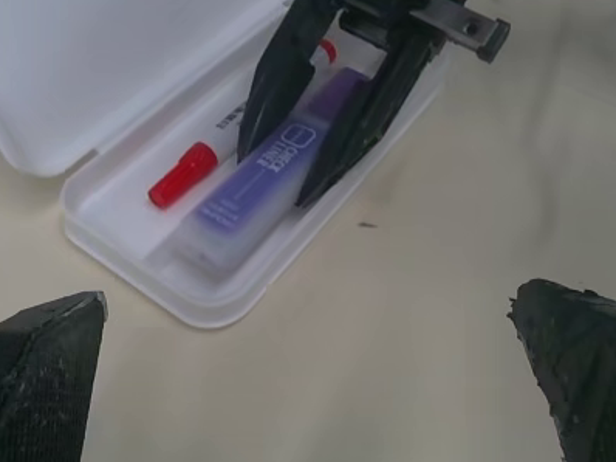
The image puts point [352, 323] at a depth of 0.227m.
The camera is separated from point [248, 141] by 0.245m.
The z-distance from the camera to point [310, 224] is 0.251m.
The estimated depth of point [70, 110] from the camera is 0.236m.
